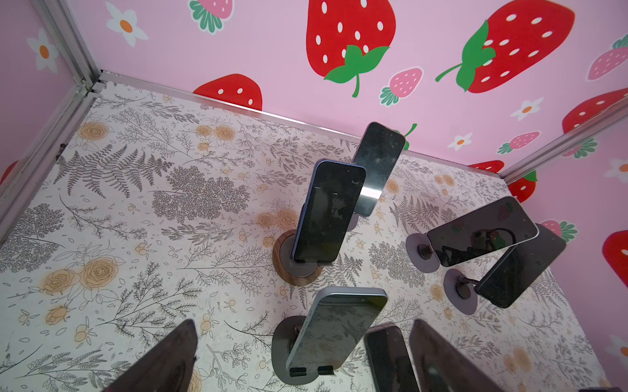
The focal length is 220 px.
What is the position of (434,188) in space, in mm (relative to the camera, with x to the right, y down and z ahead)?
(351, -44, 597)

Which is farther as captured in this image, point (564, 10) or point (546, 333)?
point (546, 333)

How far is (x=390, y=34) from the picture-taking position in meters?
0.42

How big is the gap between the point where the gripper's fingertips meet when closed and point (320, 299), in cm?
10.2

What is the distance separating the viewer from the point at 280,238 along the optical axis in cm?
39.2

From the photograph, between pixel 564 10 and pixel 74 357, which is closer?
pixel 74 357

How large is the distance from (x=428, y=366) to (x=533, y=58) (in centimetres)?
67.3

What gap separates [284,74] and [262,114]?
0.10 m

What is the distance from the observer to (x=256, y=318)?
33.0 cm

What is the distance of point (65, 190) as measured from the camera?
0.33m

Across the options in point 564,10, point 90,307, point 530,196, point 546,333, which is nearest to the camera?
point 90,307

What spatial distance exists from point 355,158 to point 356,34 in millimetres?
235

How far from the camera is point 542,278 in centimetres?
56.7

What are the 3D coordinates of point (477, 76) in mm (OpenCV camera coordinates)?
(386, -270, 492)

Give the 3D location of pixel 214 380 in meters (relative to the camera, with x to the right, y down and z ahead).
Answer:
(-0.117, 0.212, 0.284)

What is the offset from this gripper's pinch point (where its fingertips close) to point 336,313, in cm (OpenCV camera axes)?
(3.0, 4.4, 11.3)

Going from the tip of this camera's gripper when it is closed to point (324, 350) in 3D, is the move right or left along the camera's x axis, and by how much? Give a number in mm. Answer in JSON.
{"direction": "right", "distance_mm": 22}

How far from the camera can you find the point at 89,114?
15.40 inches

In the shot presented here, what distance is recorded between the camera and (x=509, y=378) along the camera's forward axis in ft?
1.35

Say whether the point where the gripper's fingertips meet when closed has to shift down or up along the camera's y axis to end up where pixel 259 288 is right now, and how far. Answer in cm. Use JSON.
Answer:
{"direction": "down", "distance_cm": 7.2}

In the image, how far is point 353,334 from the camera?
235 mm

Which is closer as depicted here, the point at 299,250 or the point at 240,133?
the point at 299,250

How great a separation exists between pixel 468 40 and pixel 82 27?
2.380 feet

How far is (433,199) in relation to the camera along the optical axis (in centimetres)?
57.6

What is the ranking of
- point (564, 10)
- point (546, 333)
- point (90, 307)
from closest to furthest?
point (90, 307), point (564, 10), point (546, 333)

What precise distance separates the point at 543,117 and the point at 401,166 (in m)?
0.39

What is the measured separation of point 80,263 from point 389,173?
0.47 metres
